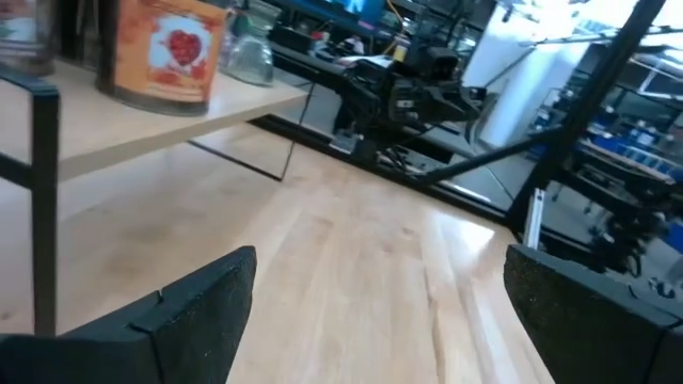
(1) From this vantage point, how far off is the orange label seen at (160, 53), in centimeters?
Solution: 21.8
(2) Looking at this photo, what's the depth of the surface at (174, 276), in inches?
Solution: 12.2
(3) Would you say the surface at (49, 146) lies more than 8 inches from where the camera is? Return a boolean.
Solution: False
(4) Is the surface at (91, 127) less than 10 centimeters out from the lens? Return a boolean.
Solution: False
